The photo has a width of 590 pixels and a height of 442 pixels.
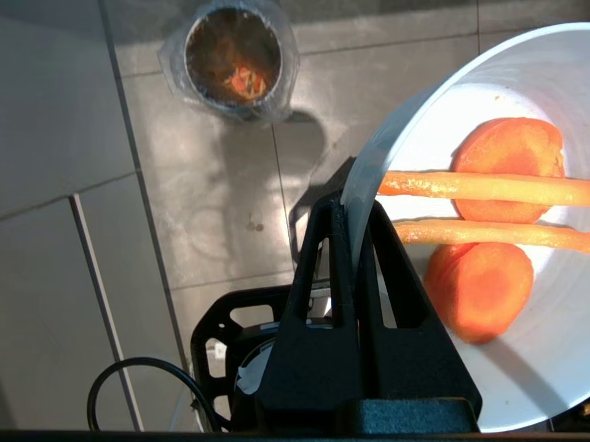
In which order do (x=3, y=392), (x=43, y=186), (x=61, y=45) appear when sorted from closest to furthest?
(x=3, y=392)
(x=43, y=186)
(x=61, y=45)

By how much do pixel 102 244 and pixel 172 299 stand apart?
472 millimetres

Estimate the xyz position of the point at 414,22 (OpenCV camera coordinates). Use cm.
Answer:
(31.7, -52.8, 105.0)

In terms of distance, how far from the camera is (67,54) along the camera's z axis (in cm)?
74.2

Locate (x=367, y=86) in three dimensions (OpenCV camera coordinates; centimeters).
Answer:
(19.8, -36.7, 108.3)

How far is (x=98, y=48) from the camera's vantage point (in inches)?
34.30

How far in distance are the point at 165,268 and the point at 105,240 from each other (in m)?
0.41

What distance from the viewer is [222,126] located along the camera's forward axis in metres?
1.08

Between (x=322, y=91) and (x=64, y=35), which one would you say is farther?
(x=322, y=91)

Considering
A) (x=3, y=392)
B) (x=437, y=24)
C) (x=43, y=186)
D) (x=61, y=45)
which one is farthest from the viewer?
(x=437, y=24)

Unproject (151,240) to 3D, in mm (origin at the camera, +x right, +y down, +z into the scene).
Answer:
(-369, 50, 1046)

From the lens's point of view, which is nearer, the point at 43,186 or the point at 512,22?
the point at 43,186

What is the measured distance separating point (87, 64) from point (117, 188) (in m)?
0.25

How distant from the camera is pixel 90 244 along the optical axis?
723 millimetres

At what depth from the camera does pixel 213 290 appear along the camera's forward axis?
1.20 metres

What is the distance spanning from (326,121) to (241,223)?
372mm

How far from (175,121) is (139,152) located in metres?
0.13

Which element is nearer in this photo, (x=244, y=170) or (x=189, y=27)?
(x=189, y=27)

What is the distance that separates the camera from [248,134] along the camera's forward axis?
1096 millimetres

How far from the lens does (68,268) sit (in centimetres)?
64.1

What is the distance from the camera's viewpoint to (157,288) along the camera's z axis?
103.0cm

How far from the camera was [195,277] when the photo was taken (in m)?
1.19

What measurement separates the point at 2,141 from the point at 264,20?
485mm
